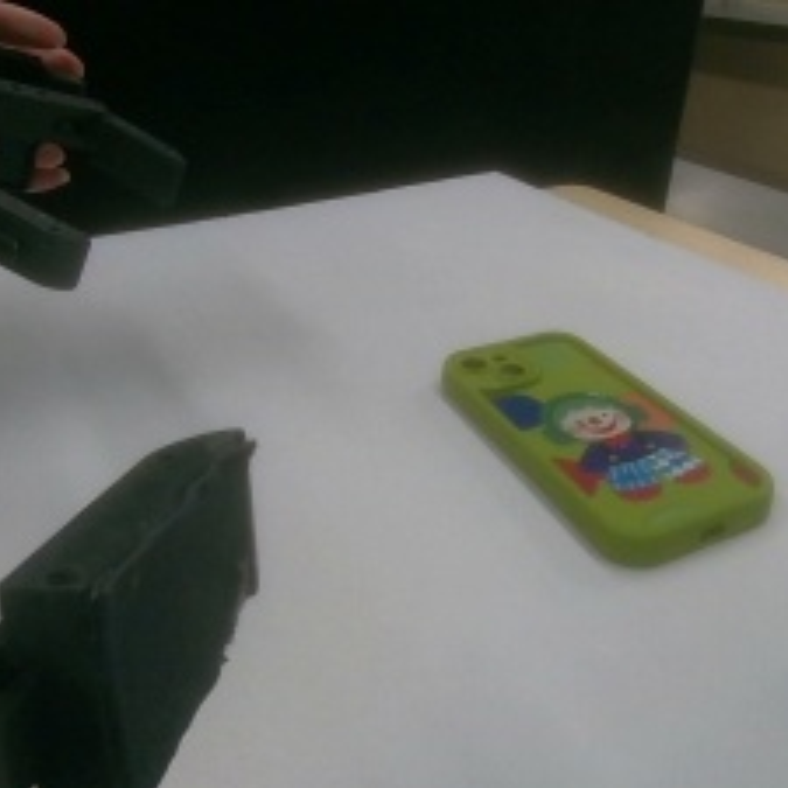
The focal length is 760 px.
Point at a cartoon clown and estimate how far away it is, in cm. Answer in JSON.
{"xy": [632, 457], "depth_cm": 29.8}
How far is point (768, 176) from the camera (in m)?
1.85
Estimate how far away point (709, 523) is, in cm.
27.0
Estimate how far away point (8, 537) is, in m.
0.27
